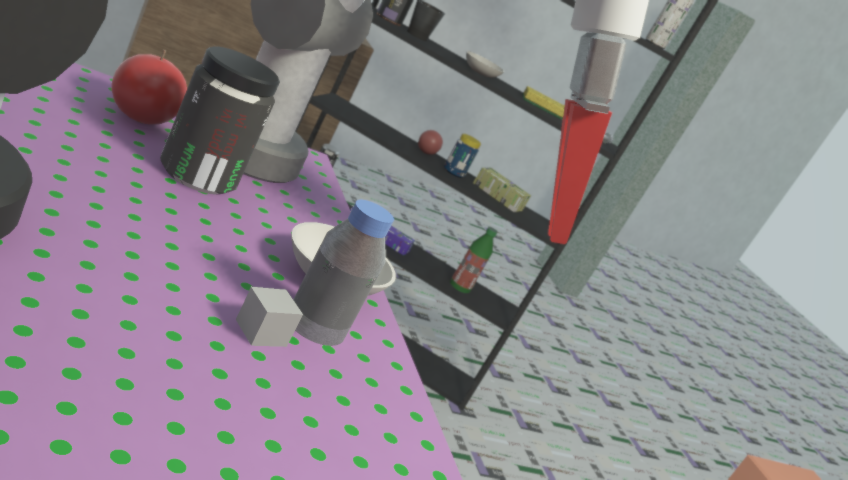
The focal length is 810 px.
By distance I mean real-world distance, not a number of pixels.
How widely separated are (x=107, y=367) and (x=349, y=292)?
175mm

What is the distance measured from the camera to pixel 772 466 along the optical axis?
59.68 inches

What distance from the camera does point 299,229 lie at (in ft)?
2.251

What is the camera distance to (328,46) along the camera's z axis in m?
0.779

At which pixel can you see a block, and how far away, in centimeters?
(268, 317), 54.4 centimeters

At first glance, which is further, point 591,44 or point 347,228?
point 591,44

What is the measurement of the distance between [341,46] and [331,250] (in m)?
0.298

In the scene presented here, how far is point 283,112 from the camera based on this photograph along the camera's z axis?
0.797 meters

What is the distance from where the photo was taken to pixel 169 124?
0.819 m

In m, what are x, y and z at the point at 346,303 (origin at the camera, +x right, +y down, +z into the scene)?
(-0.056, 0.045, 0.582)

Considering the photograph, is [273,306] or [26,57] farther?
[273,306]

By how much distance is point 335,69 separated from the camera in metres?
2.533

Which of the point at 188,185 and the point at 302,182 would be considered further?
the point at 302,182

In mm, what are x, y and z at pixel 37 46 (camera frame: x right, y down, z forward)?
(-220, -110, 462)

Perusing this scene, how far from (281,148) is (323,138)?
6.083 ft

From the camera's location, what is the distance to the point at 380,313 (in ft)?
2.234

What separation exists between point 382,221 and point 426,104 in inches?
123.05

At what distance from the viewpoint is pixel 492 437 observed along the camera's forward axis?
85.69 inches
